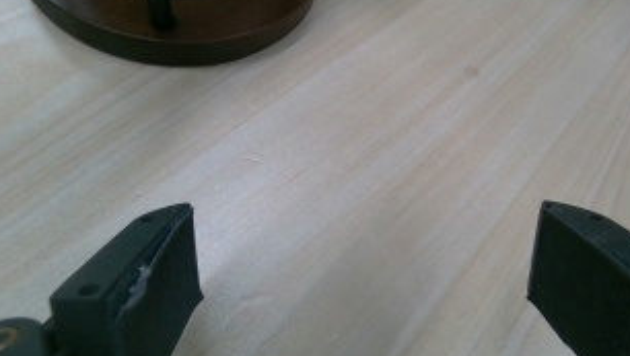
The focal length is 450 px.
depth from camera for the surface at (433, 334)
(Unit: centimeters) Format: JSON

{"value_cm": 12.4}

depth from camera for the surface at (517, 303)
(Unit: centimeters) Format: JSON

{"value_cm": 13.4}

depth from camera for the surface at (73, 120)
(Unit: centimeters) Format: JSON

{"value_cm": 13.4}

depth from camera for the surface at (554, 303)
(Unit: centimeters) Format: JSON

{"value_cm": 8.5}

depth from camera for the surface at (248, 5)
(Unit: centimeters) Format: JSON

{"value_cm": 15.9}

depth from camera for the surface at (278, 231)
(Unit: centimeters) Format: JSON

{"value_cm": 12.9}

